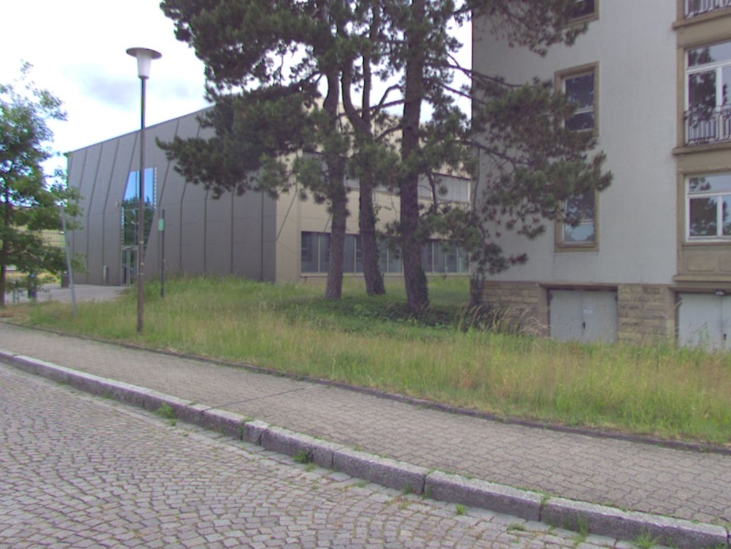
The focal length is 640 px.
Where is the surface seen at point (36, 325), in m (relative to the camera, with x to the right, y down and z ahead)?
(-7.72, 1.15, 15.74)

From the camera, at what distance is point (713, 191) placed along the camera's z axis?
55.4 feet

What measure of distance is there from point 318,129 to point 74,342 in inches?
254

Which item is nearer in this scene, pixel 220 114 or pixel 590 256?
pixel 220 114

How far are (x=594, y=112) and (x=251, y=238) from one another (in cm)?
1772

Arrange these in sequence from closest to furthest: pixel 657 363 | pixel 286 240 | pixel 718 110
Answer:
pixel 657 363
pixel 718 110
pixel 286 240

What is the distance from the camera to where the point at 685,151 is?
17161mm

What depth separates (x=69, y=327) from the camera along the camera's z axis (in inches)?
574

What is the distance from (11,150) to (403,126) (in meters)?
13.2

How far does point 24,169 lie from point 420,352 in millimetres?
17747

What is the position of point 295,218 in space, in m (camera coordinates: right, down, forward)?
(-3.43, -2.72, 31.98)

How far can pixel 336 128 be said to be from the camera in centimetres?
1533

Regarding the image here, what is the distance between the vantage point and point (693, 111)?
1883 cm

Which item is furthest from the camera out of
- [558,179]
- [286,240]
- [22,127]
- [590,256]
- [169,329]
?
[286,240]

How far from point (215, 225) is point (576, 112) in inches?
958

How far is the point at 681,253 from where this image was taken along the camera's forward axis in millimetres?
17360

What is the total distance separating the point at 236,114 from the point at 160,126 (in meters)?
27.7

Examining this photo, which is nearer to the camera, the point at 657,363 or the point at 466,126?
the point at 657,363

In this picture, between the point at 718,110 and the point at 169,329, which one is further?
the point at 718,110

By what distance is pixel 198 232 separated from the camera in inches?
1439

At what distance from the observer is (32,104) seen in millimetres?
20298

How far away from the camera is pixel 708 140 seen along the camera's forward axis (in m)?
16.7

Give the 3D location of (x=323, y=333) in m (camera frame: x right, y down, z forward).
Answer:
(-0.76, 1.05, 12.01)
